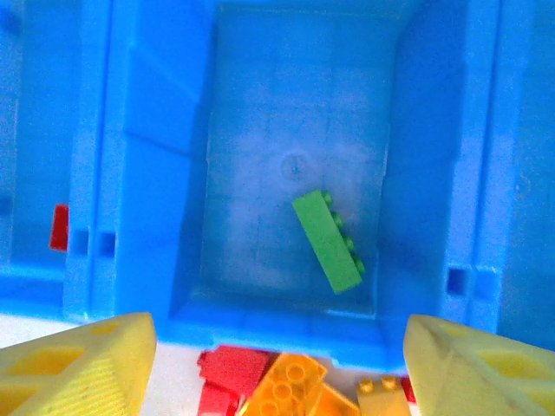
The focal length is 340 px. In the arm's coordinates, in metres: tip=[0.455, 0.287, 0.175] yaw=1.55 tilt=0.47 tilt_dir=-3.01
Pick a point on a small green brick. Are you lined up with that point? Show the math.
Small green brick: at (321, 223)
Spot straight below the gripper: (295, 255)
Error right in the picture ≈ 0.016 m
Error up in the picture ≈ 0.024 m
Picture right, in the arm's axes = (cos(yaw), sin(yaw)) = (cos(1.55), sin(1.55)) = (0.021, 1.000)
Picture up, in the arm's axes = (-sin(yaw), cos(yaw)) = (-1.000, 0.021)
Move = error right · picture right + error up · picture up = 0.016 · (0.021, 1.000) + 0.024 · (-1.000, 0.021) = (-0.024, 0.017) m
Goal = tip + move = (0.455, 0.287) + (-0.024, 0.017) = (0.431, 0.304) m
Distance to move = √((-0.024)² + 0.017²) = 0.029 m
Lined up (within 0.02 m)? 0.029 ≥ 0.02, so no
